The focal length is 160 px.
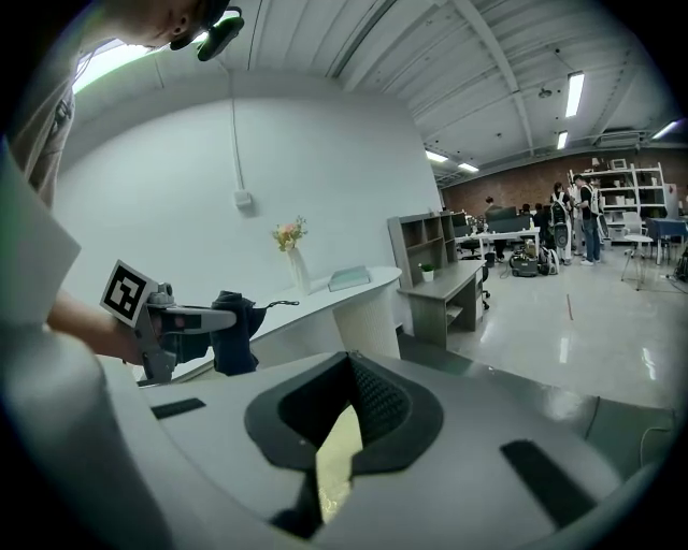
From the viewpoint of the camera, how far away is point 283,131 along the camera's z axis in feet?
2.797

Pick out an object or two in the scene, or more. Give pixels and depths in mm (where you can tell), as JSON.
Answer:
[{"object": "cloth", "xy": [230, 331], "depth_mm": 204}, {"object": "seat", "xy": [635, 231]}]

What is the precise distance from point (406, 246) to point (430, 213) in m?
0.545

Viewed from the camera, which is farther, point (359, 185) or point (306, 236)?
point (359, 185)

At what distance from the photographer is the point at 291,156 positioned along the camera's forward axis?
2.950 feet

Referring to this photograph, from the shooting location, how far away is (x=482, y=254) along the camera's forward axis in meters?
2.890

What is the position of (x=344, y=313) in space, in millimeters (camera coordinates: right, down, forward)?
(-19, 167, 675)

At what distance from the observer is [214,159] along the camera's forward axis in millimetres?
678

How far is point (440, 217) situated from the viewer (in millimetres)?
1461

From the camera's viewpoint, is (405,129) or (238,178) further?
(405,129)

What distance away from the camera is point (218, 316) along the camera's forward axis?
0.614 feet

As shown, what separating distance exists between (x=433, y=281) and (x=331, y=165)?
1235 millimetres

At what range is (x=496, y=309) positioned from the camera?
1.646 meters

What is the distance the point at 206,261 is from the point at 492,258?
4.568 meters

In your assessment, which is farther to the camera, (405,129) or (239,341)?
(405,129)

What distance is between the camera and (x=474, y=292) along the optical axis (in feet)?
4.514

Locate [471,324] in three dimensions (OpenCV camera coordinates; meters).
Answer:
(1.327, 0.558, 1.483)

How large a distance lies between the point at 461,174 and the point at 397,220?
18.045ft
